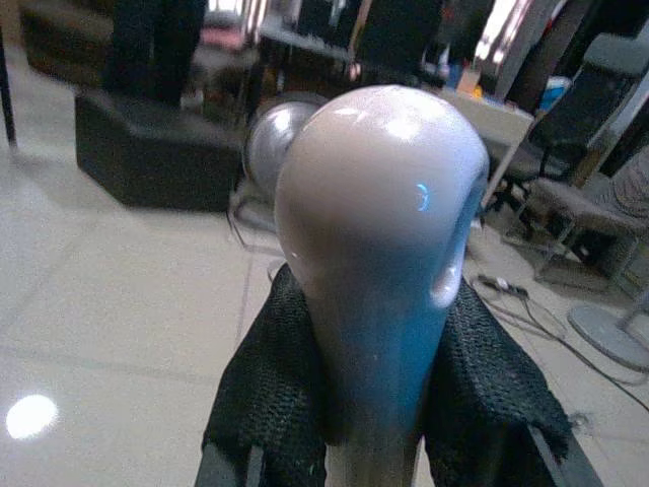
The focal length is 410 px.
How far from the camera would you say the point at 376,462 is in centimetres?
7.6

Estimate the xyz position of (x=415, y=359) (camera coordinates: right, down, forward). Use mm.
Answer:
(13, 17, 61)

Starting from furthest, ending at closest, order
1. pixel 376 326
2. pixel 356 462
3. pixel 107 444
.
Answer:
pixel 107 444 → pixel 356 462 → pixel 376 326

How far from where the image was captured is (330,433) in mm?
73

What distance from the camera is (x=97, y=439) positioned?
2.495 ft

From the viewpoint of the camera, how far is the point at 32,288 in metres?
0.982

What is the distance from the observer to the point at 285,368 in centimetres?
6.1

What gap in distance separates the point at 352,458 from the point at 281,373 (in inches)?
1.12

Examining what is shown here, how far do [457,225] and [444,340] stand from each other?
1.9 cm

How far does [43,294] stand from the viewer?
3.198 ft

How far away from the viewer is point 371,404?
65 mm

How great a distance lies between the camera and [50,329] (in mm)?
910

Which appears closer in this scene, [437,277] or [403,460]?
[437,277]

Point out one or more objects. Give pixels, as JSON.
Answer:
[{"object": "broom handle", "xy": [376, 218]}]

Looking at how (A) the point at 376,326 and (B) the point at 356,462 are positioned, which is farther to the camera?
(B) the point at 356,462

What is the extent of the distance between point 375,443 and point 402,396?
0.56 inches

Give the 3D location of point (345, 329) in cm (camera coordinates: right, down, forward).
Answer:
(0.2, 1.2, 5.8)

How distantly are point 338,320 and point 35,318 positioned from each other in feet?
3.594
